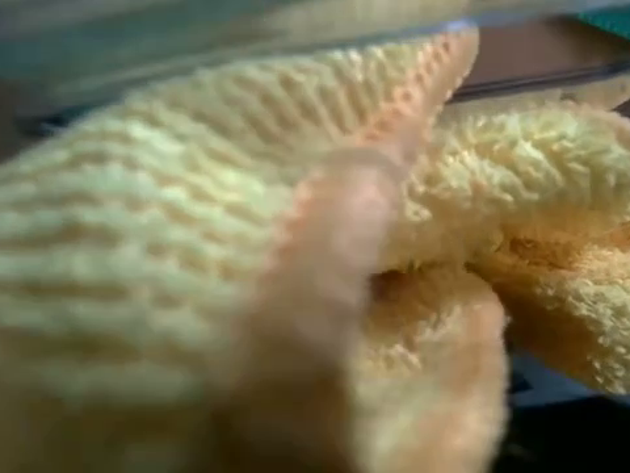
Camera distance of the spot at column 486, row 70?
Somewhere near 11.6 cm.
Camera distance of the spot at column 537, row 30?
Somewhere near 11.2 cm.
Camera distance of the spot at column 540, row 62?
Somewhere near 11.3 cm.
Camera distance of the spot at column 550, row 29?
Somewhere near 11.1 cm.
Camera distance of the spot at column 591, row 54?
Somewhere near 11.0 cm.
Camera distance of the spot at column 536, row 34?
Somewhere near 11.2 cm.
